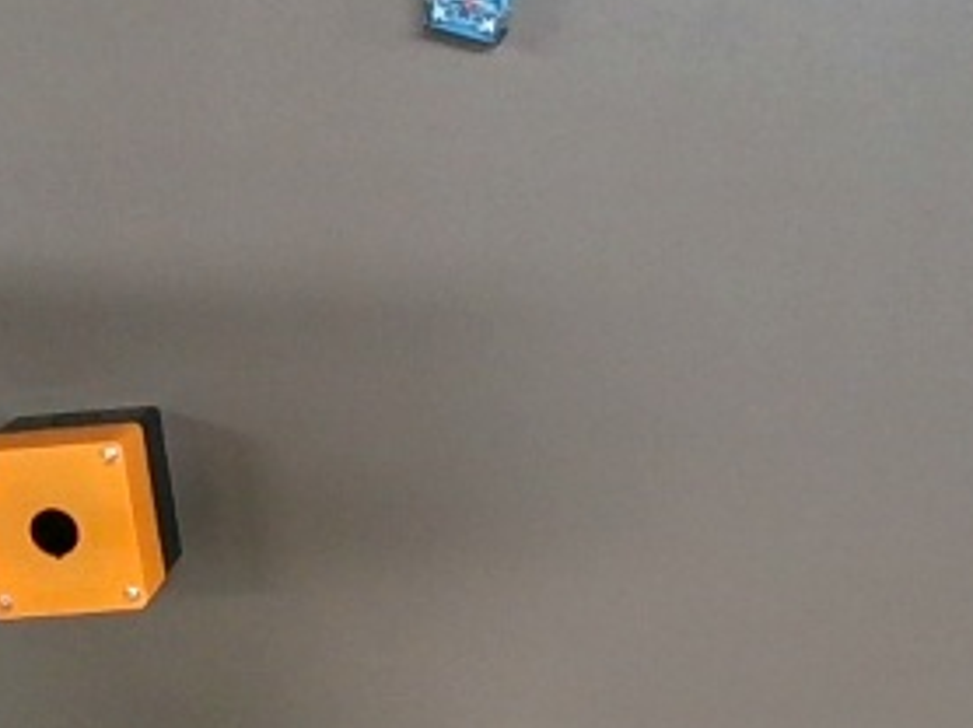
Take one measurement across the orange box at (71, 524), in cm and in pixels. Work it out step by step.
True size ≈ 8.7 cm
Endpoints: (62, 418), (80, 614)
Size in pixels = √((80 - 62)² + (614 - 418)²) = 197 px
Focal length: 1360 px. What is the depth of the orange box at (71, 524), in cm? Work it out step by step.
Depth = focal length × true size / size in pixels = 1360 × 8.7 / 197 = 60.1 cm
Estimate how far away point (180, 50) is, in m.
0.606
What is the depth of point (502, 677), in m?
0.678
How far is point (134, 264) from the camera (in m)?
0.629
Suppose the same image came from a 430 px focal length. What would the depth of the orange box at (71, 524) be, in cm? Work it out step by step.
Depth = focal length × true size / size in pixels = 430 × 8.7 / 197 = 19.0 cm
